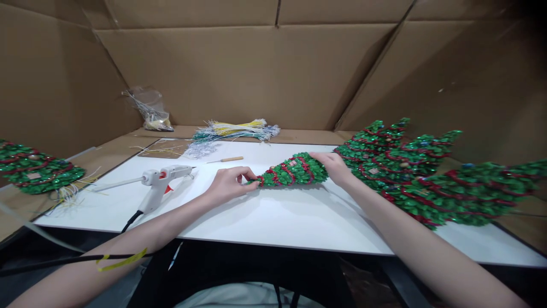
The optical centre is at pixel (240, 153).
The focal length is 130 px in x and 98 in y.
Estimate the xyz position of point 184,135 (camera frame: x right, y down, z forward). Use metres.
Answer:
(-0.253, -0.105, 0.601)

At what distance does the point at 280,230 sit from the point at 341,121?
651mm

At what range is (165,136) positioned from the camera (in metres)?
0.587

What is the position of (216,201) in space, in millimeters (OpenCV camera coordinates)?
(-43, 115, 239)

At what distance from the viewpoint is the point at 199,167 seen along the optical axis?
392mm

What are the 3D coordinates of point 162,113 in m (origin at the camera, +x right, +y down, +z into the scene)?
(-0.365, -0.245, 0.623)

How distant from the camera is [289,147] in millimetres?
506

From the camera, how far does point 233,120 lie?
1012 mm

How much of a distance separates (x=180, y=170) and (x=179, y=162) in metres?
0.131

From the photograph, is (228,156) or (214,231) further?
(228,156)

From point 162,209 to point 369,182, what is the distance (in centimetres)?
47.4

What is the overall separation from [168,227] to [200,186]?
5.28 inches

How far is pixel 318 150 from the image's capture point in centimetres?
49.4

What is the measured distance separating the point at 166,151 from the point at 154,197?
0.252 m

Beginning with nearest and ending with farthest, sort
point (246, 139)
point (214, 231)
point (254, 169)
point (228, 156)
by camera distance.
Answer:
point (214, 231), point (254, 169), point (228, 156), point (246, 139)

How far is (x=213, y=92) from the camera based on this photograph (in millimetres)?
1025

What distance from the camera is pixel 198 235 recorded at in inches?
9.00

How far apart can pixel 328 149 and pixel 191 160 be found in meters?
0.489

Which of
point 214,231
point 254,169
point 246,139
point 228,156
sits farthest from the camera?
point 246,139

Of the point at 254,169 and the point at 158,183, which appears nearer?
the point at 158,183

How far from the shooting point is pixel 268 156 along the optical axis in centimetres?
44.8

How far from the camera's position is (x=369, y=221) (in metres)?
0.245
